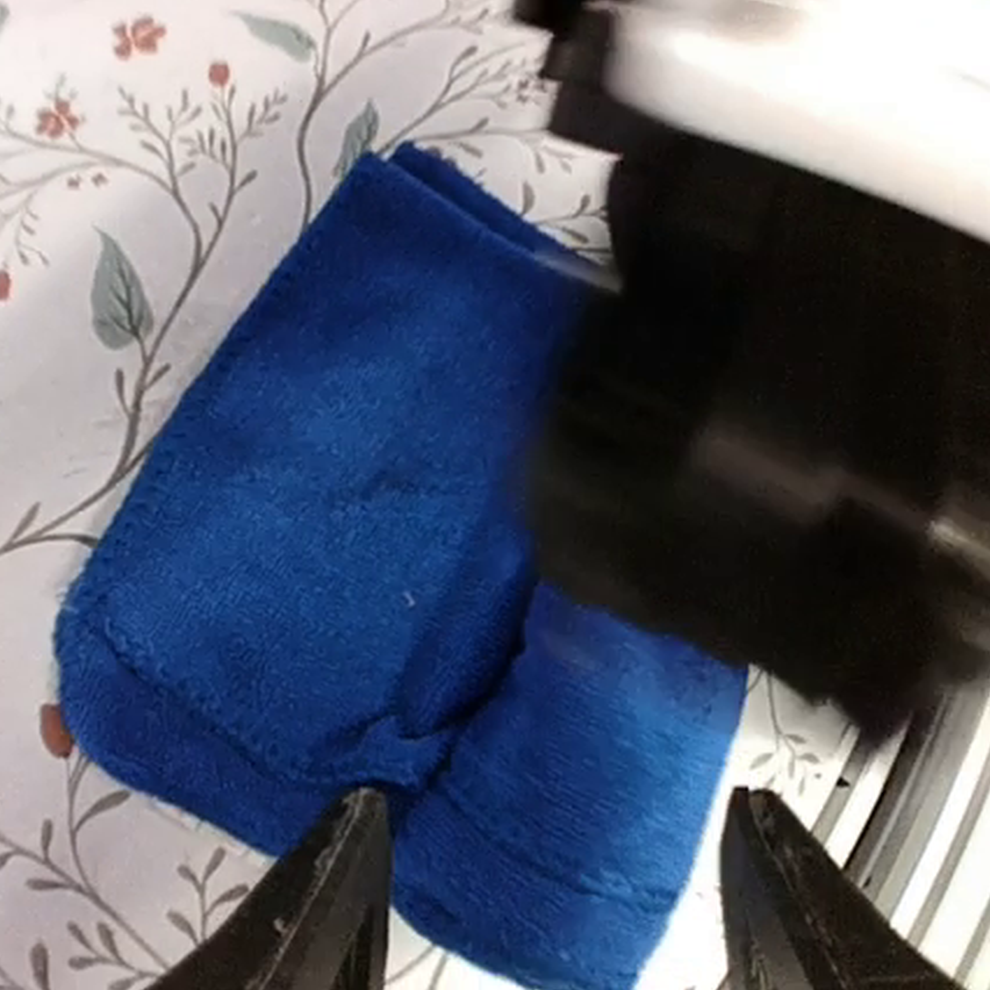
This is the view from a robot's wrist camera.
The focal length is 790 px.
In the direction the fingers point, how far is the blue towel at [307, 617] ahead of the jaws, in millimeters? 55 mm ahead.
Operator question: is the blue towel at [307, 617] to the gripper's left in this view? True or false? true
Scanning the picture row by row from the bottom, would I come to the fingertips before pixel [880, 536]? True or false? True.
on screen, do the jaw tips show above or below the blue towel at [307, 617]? The jaw tips appear below the blue towel at [307, 617] in the shot.
